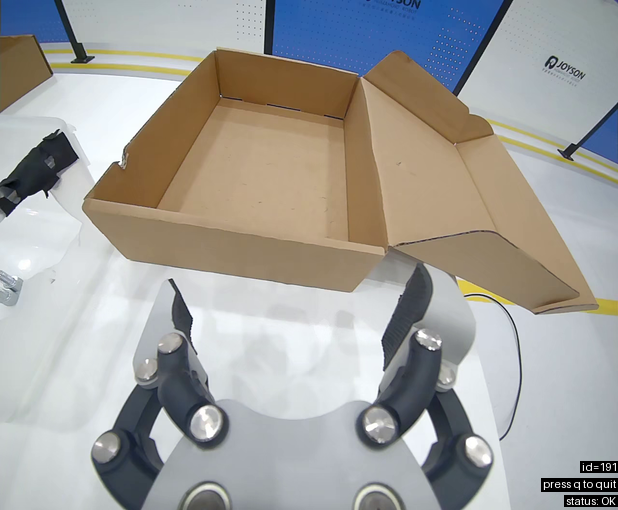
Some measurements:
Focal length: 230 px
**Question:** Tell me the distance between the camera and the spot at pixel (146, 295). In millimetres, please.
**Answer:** 193 mm

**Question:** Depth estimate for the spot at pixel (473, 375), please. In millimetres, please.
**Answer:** 196 mm

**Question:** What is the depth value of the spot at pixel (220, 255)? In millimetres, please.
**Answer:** 188 mm

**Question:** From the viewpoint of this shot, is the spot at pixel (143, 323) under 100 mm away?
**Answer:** no

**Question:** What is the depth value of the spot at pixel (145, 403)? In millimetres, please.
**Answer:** 76 mm

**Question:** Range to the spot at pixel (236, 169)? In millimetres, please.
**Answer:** 276 mm

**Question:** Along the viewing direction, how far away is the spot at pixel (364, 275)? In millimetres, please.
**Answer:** 191 mm

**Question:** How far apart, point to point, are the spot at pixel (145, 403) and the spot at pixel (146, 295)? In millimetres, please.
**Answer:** 140 mm

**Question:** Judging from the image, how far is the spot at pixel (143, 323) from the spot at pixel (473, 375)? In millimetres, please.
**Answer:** 280 mm

